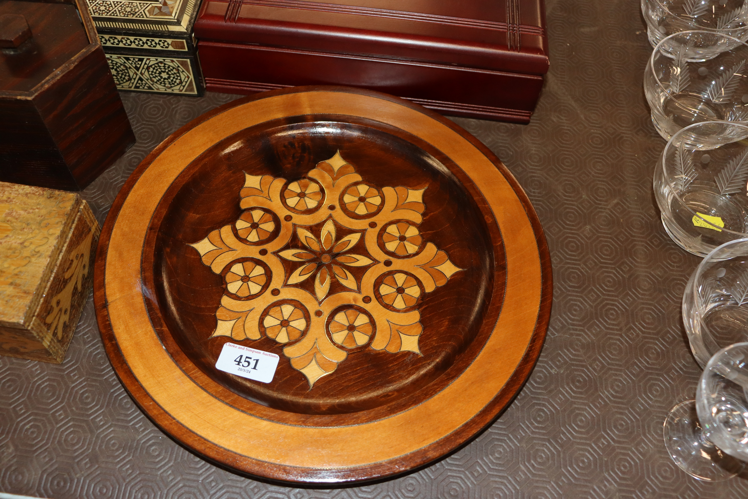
Along the camera's viewing axis, the decorative wooden plate at 323,285 is 687 mm out.
The camera is separated from point 498,369 by 624 mm.
Between point 194,9 and point 38,215, the nearer to the camera turns out to be point 38,215.
Seen from the camera, point 743,83 lies at a depth of 790 mm.
The actual distance between point 38,215 and the decorative wooden plate at 323,285 is close to 219 mm.
The distance of point 194,9 from point 743,83 is about 493 mm.
